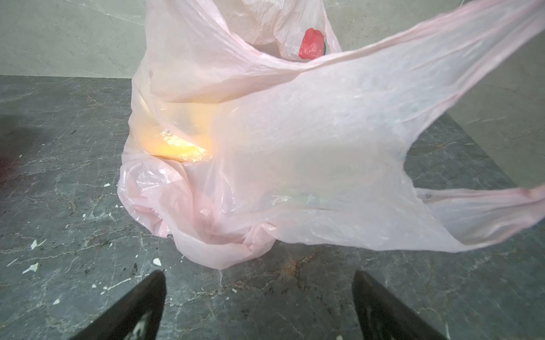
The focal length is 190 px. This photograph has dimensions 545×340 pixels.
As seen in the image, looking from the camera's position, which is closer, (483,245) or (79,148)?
(483,245)

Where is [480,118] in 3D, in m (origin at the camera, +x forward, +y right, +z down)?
(0.316, 0.364, -0.079)

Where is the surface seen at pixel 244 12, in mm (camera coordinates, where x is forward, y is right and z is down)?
(229, -20, -177)

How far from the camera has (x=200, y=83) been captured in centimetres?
15.0

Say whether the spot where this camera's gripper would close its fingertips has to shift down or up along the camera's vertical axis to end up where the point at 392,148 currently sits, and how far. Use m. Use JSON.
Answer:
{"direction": "up", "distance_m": 0.060}

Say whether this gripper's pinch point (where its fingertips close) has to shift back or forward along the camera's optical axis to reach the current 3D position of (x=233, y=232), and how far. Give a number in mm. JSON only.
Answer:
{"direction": "forward", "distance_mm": 66}

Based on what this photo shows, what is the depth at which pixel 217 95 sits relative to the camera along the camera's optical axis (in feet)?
0.51

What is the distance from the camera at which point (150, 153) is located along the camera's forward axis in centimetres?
23.2

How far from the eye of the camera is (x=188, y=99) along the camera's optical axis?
17.7 cm

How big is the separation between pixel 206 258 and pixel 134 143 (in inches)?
7.11

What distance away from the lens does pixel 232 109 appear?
157 mm

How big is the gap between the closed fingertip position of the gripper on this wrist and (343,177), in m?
0.07

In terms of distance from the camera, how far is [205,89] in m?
0.15

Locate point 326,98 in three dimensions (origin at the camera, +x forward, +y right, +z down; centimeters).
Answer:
(10.9, 3.7, -3.8)

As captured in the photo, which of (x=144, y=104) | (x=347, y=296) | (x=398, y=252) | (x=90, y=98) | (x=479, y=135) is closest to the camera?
(x=347, y=296)

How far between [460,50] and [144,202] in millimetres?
218

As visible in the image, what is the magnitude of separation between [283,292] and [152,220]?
13.1 cm

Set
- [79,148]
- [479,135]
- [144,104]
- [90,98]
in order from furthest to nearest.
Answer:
[90,98] > [479,135] > [79,148] > [144,104]

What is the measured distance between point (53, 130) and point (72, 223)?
0.646 feet

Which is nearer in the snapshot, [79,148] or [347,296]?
[347,296]

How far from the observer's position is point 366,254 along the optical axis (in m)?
0.18

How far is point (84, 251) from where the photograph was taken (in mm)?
181

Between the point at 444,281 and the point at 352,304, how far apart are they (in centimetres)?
8.5

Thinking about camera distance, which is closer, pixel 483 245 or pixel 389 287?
pixel 483 245

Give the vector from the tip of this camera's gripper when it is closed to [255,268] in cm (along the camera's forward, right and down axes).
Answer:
(7.5, -0.4, 3.2)

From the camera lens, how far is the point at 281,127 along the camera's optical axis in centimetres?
12.8

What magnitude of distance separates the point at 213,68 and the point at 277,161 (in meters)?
0.08
